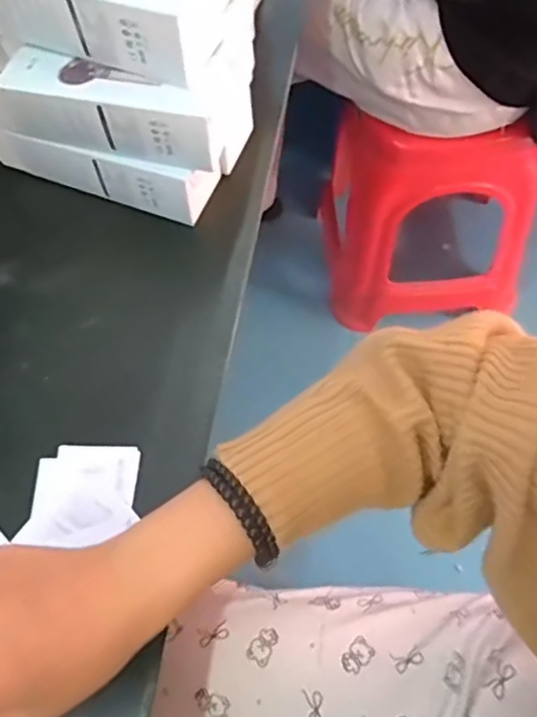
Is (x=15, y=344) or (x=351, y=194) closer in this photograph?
(x=15, y=344)

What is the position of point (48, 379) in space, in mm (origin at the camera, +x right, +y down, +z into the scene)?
(-167, 15, 459)

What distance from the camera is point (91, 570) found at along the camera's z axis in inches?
11.48

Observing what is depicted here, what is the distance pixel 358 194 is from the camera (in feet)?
3.496

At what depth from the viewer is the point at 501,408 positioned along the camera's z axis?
0.291m

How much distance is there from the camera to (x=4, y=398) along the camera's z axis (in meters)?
0.447

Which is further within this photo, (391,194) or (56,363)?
(391,194)

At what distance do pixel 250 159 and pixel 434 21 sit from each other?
39.8 centimetres

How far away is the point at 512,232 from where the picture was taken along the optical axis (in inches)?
42.10

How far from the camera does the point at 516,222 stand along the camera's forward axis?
105.6cm

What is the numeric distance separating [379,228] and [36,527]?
0.820 metres

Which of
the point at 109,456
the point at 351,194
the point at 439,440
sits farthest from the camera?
the point at 351,194

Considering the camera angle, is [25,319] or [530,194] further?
[530,194]

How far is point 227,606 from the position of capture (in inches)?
20.56

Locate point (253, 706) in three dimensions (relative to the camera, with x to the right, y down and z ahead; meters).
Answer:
(-0.012, 0.257, 0.483)

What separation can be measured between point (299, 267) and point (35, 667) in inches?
43.48

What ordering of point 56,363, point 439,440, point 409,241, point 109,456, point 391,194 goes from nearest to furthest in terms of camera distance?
1. point 439,440
2. point 109,456
3. point 56,363
4. point 391,194
5. point 409,241

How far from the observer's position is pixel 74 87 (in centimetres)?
41.8

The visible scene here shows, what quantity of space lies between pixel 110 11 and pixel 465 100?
1.893 feet

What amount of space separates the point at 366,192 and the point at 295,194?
14.96 inches

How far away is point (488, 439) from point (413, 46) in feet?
2.153

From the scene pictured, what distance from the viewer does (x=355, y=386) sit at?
33.0 cm

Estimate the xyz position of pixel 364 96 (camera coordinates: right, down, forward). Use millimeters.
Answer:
(140, -384, 885)
